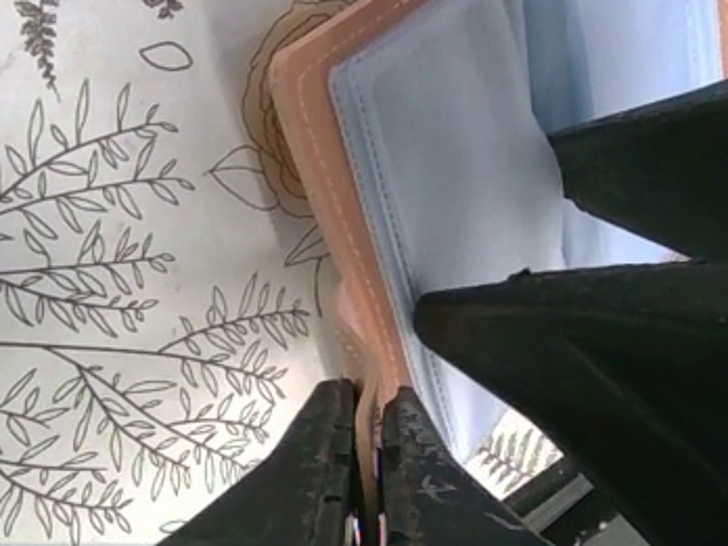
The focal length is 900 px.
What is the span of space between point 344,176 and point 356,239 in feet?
0.039

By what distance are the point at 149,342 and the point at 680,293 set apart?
0.285 ft

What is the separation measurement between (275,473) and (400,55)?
0.301 ft

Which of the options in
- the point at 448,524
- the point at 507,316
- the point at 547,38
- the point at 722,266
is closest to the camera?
the point at 448,524

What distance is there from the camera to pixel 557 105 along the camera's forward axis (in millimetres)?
206

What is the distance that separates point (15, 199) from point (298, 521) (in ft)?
0.245

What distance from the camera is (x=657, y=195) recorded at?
19.7cm

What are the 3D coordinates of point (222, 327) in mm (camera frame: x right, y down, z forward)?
(-26, 10, 164)

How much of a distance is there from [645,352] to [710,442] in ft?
0.059

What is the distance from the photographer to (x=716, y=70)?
0.253 m

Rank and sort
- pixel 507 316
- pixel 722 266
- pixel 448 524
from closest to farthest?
pixel 448 524 → pixel 722 266 → pixel 507 316

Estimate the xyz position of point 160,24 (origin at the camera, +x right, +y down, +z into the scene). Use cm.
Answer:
(-3.2, -4.0, 14.4)

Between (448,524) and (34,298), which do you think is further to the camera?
(34,298)

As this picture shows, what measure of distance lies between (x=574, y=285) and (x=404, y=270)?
37 millimetres

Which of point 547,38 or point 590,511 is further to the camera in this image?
point 590,511

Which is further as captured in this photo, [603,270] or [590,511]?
[590,511]

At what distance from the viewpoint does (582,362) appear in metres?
0.149

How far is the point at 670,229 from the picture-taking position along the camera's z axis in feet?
0.659

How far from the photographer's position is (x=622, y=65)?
220 mm

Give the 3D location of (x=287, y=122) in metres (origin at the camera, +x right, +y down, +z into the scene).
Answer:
(-0.013, -0.026, 0.155)

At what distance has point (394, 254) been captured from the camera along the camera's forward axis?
17.0cm

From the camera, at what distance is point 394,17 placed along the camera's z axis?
0.168 metres

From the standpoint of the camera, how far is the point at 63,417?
0.480ft
